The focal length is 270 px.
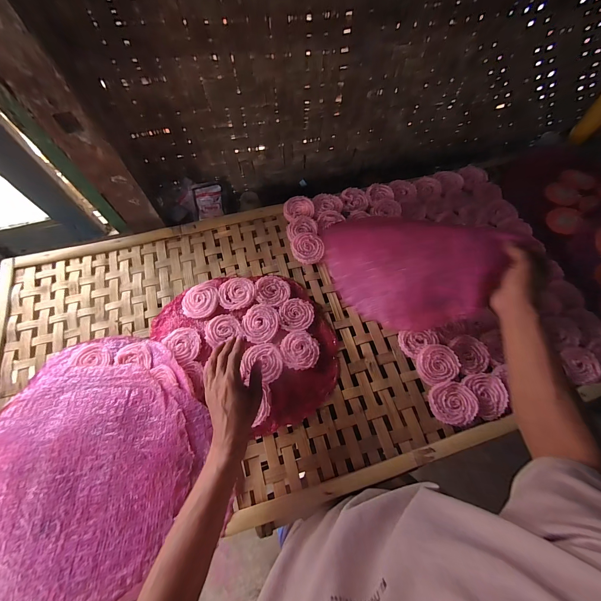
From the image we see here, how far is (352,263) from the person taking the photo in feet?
1.727

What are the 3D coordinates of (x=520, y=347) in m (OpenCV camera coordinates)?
(0.328, 0.070, 0.399)

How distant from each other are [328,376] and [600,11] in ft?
3.185

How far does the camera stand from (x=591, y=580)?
0.174 metres

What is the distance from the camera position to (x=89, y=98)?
0.514 m

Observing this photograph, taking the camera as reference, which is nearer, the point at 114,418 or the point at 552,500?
the point at 552,500

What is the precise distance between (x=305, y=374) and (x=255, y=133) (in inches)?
23.07

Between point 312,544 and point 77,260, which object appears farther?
point 77,260

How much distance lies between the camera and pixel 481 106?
0.733 m

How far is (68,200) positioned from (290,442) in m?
0.715

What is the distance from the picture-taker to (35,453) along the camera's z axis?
1.365ft

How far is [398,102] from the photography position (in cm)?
67.4

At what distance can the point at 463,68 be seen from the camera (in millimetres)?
622

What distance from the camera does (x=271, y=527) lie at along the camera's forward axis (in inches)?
16.56

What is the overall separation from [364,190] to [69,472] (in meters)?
0.797

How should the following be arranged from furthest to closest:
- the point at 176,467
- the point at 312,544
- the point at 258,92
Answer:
the point at 258,92, the point at 176,467, the point at 312,544

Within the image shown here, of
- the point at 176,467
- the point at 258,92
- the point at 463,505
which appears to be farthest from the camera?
the point at 258,92

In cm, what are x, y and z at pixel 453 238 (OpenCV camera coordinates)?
(27.5, -11.1, 48.2)

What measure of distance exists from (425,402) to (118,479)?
522mm

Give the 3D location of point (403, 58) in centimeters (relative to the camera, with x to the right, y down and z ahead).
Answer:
(22.2, -52.3, 57.8)

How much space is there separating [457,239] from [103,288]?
2.346ft

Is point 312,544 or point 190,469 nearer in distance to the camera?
point 312,544

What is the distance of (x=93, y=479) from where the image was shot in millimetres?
409
